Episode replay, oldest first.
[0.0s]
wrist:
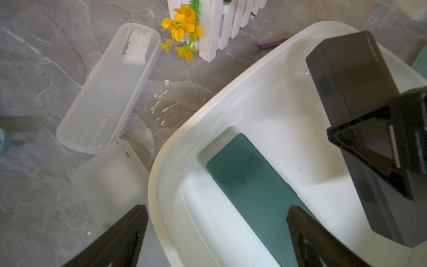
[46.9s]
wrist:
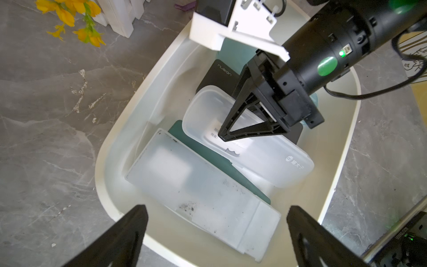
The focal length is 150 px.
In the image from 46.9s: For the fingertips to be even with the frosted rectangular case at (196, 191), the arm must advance 8 cm.
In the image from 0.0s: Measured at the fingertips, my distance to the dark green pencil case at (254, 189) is 11 cm.
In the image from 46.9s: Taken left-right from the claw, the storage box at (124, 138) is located 10 cm left.
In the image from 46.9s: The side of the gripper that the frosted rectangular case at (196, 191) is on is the left.
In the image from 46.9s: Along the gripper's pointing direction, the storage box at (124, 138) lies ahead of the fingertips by 8 cm.
